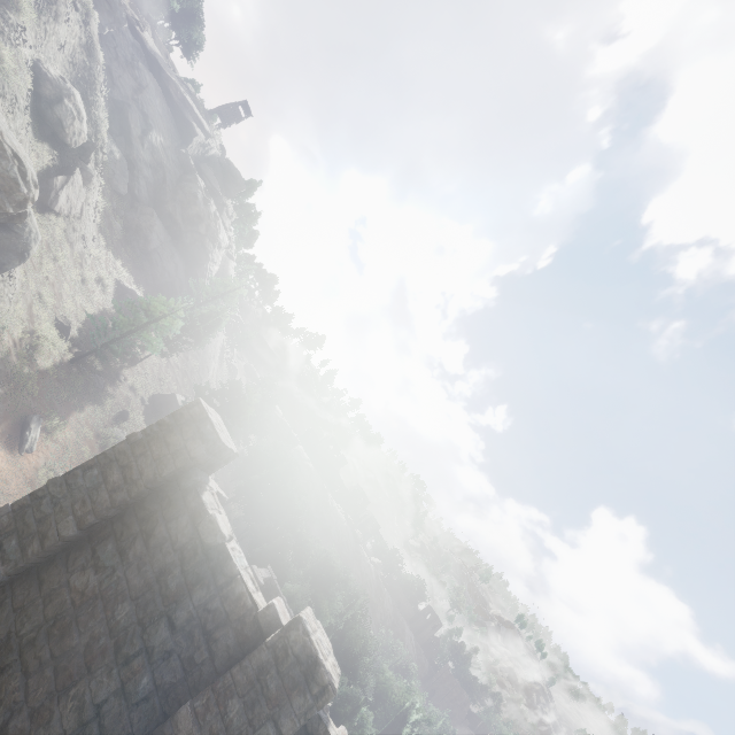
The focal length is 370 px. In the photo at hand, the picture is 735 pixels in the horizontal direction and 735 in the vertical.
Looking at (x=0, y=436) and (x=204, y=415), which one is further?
(x=0, y=436)

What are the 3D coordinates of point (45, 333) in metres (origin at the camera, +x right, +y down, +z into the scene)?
(-21.15, -2.22, 24.12)

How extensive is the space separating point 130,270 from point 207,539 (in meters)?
46.5

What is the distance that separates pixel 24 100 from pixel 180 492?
2976 centimetres

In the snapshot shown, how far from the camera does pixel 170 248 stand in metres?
51.4

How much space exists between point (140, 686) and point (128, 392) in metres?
33.5

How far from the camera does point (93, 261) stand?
35.2 metres

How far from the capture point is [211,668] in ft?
21.0

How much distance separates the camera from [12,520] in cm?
721

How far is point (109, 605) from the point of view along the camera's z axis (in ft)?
22.5

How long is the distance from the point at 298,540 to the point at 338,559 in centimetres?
529

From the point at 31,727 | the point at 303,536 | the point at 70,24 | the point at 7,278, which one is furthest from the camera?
the point at 303,536

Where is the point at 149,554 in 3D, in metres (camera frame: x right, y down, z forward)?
(-4.31, 3.70, 7.29)

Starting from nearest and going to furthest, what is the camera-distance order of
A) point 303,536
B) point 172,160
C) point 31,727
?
1. point 31,727
2. point 303,536
3. point 172,160

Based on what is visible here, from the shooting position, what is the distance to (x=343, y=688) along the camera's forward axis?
3953 centimetres

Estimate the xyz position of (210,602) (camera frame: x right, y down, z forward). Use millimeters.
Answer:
(-2933, 4394, 6875)

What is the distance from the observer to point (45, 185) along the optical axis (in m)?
26.7

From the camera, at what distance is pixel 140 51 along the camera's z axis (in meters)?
51.9

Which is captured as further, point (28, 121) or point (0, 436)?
point (28, 121)

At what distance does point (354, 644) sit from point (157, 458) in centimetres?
4776

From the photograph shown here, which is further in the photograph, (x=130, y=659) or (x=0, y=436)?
(x=0, y=436)

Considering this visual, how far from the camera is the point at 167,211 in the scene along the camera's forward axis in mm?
51656

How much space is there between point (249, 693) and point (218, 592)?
1703 millimetres
